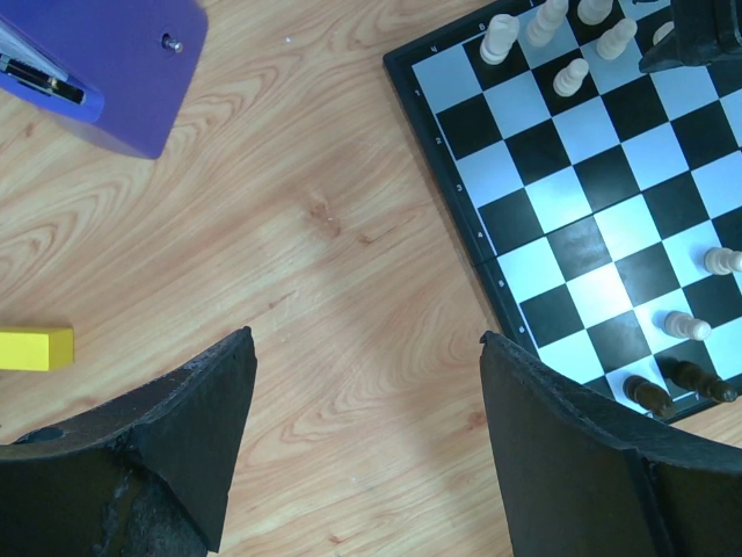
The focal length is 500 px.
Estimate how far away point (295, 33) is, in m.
0.326
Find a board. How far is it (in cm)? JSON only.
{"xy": [654, 168], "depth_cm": 30.3}
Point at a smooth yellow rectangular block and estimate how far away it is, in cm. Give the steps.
Pixel: (26, 348)
Edge pixels: (24, 327), (24, 370)
Size in pixels = 370 - 327 = 43 px
Actual size ~ 2.8 cm
Depth = focal length * actual size / size in pixels = 500 * 2.8 / 43 = 32.6 cm
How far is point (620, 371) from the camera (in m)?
0.312
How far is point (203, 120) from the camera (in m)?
0.332
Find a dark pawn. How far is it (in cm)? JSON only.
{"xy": [644, 391], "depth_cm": 29.5}
